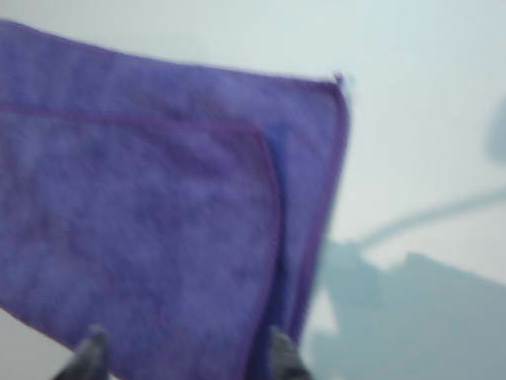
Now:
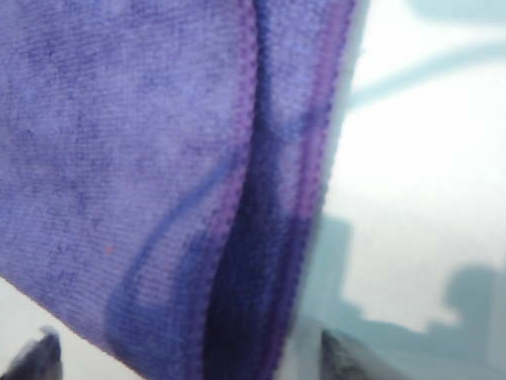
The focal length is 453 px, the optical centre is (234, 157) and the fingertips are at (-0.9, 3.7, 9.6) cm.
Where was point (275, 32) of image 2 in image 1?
[290, 219]
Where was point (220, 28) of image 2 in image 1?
[261, 214]
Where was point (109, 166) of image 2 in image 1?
[181, 283]
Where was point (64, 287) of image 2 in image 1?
[142, 361]
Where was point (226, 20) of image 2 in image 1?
[265, 210]
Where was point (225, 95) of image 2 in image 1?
[262, 247]
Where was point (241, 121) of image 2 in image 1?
[271, 261]
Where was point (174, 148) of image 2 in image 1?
[227, 274]
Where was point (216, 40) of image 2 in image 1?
[258, 219]
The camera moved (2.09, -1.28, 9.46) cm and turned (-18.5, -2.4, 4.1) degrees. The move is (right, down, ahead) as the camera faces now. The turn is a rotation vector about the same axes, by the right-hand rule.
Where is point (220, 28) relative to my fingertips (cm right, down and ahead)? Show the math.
Match in image 1: (261, 214)
Lens distortion: small
With the camera's turn undone = (261, 214) rotated by (18.5, 2.4, -4.1) degrees = (279, 63)
Disparity in x = 279 - 220 = 59 px
Pixels from centre = 279 - 234 = 45 px
Depth = (focal length * move right - pixels from centre * move ahead) / disparity = (453 * 2.09 - 45 * 9.46) / 59 = (946.77 - 425.7) / 59 = 521.07 / 59 = 8.8 cm
Right of the camera = (x - centre x) * depth / focal length = (220 - 234) * 8.8 / 453 = -0.3 cm
Down from the camera = (y - centre y) * depth / focal length = (28 - 157) * 8.8 / 453 = -2.5 cm
Offset = (right, down, depth) - fingertips = (-0.3, -2.5, 8.8) - (-0.9, 3.7, 9.6) = (0.6, -6.2, -0.8) cm
Would the fingertips close on that exact spot? no
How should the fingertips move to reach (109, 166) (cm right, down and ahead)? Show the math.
Match in image 1: (181, 283)
Lens distortion: small
With the camera's turn undone = (181, 283) rotated by (18.5, 2.4, -4.1) degrees = (205, 136)
Disparity in x = 205 - 109 = 96 px
Pixels from centre = 205 - 234 = -29 px
Depth = (focal length * move right - pixels from centre * move ahead) / disparity = (453 * 2.09 - (-29) * 9.46) / 96 = (946.77 - (-274.34)) / 96 = 1221.11 / 96 = 12.7 cm
Right of the camera = (x - centre x) * depth / focal length = (109 - 234) * 12.7 / 453 = -3.5 cm
Down from the camera = (y - centre y) * depth / focal length = (166 - 157) * 12.7 / 453 = 0.3 cm
Offset = (right, down, depth) - fingertips = (-3.5, 0.3, 12.7) - (-0.9, 3.7, 9.6) = (-2.6, -3.4, 3.1) cm
Would the fingertips close on that exact spot? no
